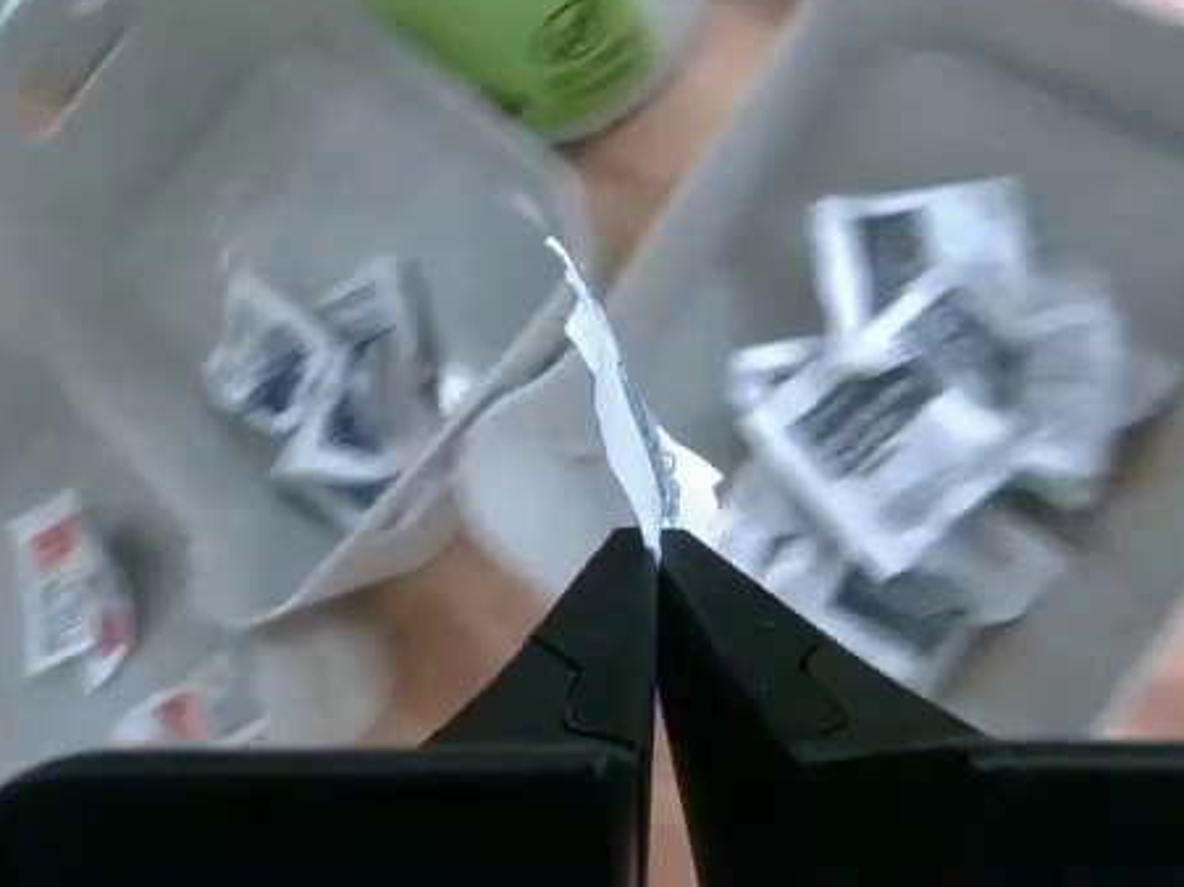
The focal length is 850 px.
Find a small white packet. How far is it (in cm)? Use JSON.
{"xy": [888, 452], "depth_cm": 22.2}
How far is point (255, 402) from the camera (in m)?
0.293
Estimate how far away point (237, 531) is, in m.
0.250
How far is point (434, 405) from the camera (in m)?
0.279
